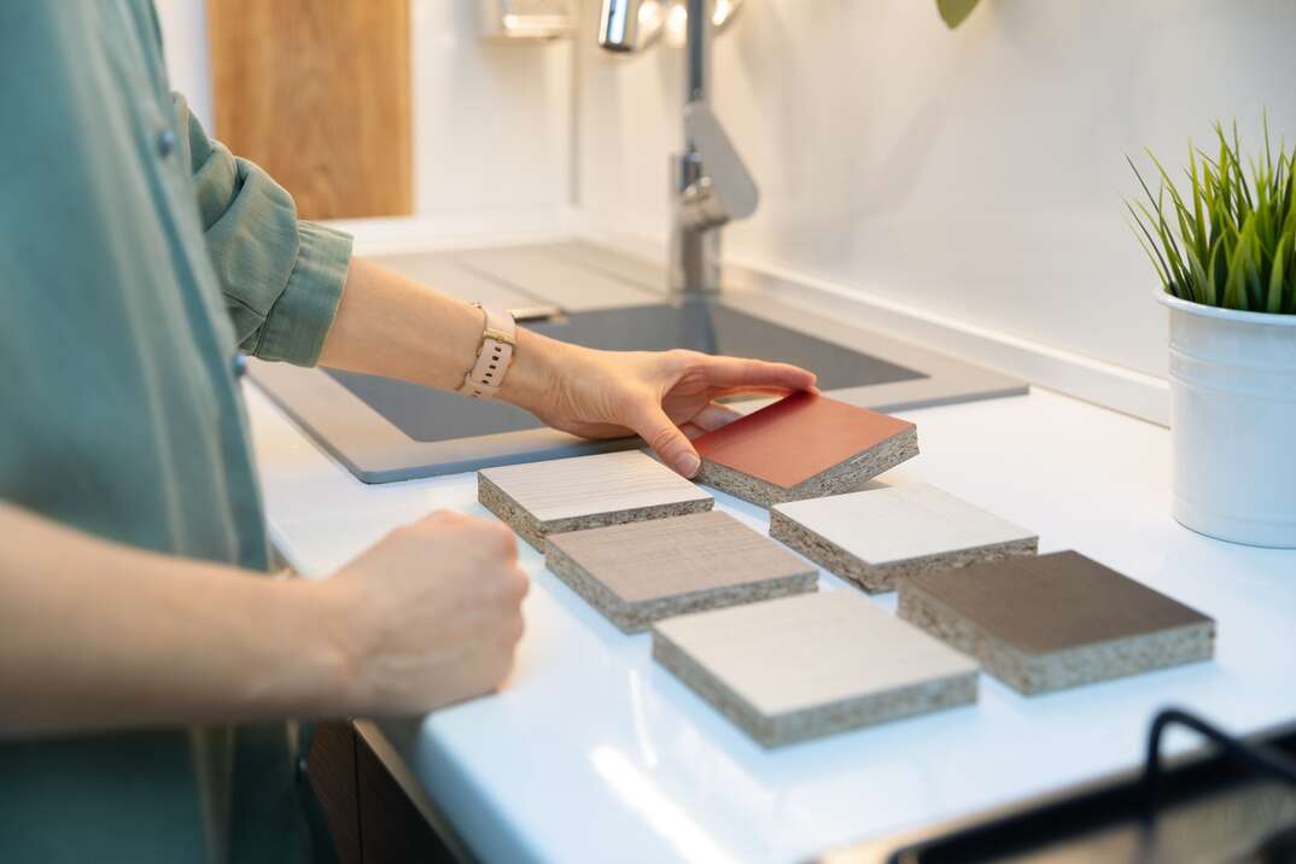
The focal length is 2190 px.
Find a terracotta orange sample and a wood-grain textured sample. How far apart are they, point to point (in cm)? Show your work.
Terracotta orange sample: at (803, 450), depth ≈ 116.9 cm
Wood-grain textured sample: at (811, 666), depth ≈ 92.4 cm
Offset in the image plane ≈ 9.0 cm
Depth offset = 116.9 - 92.4 = 24.5 cm
Total distance = √(offset in the image plane² + depth offset²) = √(9.0² + 24.5²) = 26.1 cm
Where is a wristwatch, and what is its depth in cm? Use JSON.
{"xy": [491, 354], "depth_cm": 124.3}
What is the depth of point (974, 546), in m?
1.044
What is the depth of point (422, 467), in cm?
120.1
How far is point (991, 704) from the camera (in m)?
0.936
